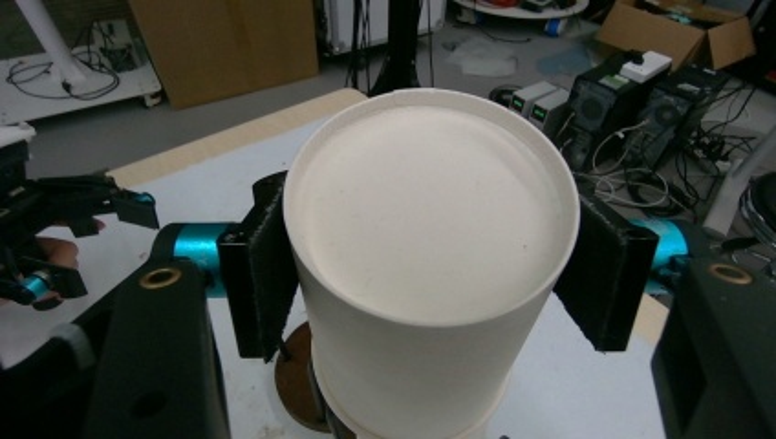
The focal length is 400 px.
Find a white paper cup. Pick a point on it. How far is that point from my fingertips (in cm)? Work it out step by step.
Where the fingertips would meet: pixel (419, 242), depth ≈ 11.2 cm
White paper cup: pixel (432, 202), depth ≈ 8.7 cm
Ahead = object depth - fingertip depth = 8.7 - 11.2 = -2.5 cm
Right of the fingertips ≈ 0.1 cm
Down from the fingertips ≈ -1.0 cm
Straight-line distance = √(ahead² + right² + down²) = √((-2.5)² + 0.1² + (-1.0)²) = 2.7 cm
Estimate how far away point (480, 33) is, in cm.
264.2
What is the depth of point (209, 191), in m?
0.524
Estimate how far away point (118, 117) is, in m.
1.799
